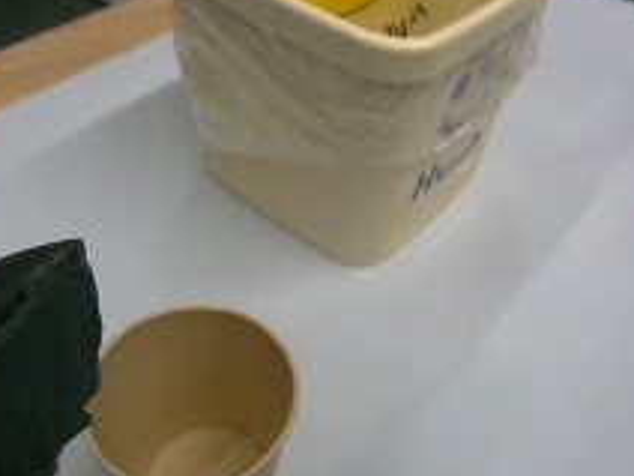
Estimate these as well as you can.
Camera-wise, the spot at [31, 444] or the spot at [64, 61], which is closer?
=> spot at [31, 444]
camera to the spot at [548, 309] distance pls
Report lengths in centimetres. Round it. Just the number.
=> 36
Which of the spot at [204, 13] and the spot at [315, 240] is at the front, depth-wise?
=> spot at [204, 13]
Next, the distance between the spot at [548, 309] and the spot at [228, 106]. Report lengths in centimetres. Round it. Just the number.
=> 21
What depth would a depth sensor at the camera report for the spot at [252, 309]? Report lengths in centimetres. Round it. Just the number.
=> 35
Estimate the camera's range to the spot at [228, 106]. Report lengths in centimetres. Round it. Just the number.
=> 34
